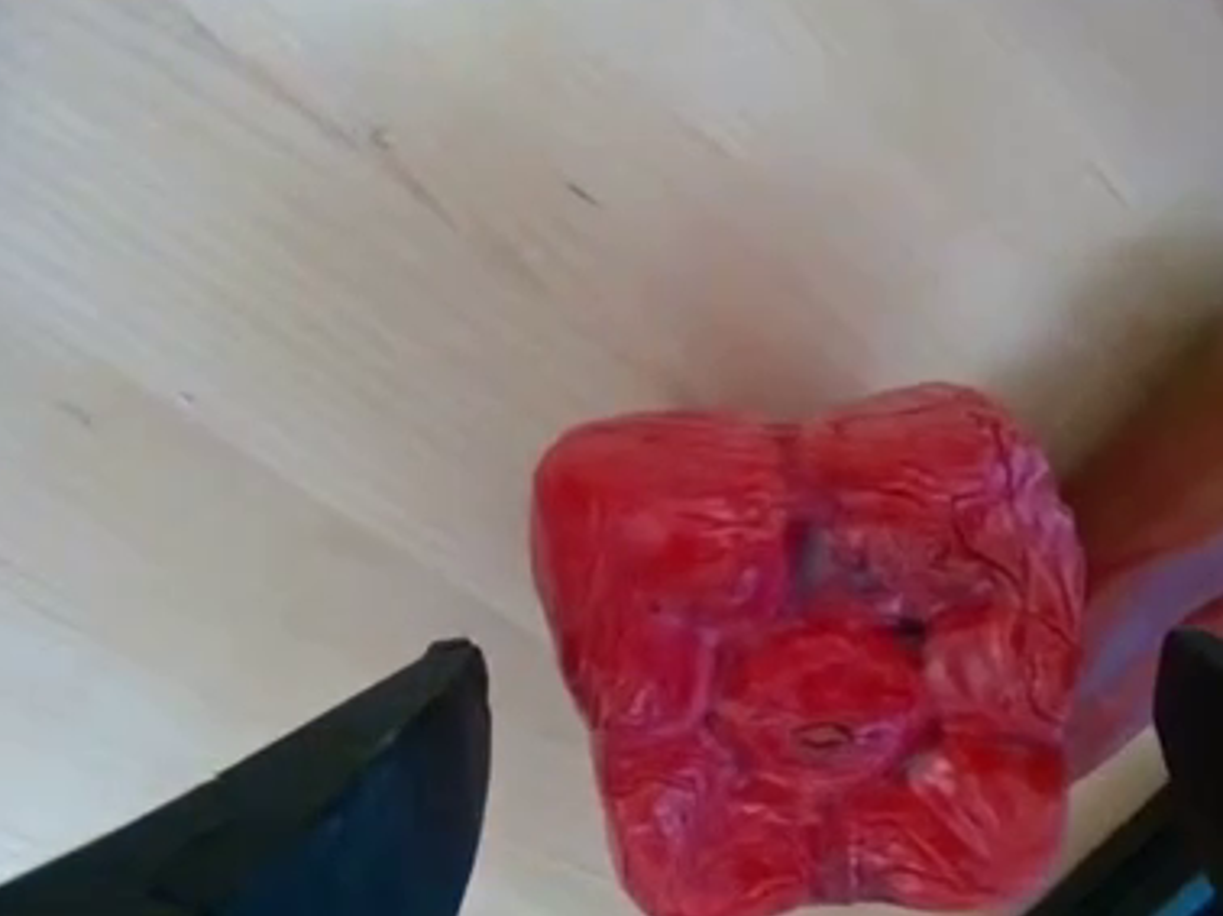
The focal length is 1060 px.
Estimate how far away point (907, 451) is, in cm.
10.4
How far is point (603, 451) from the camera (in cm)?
10.6
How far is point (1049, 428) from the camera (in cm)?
17.2
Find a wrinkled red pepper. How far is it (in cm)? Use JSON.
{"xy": [810, 577], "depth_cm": 10.3}
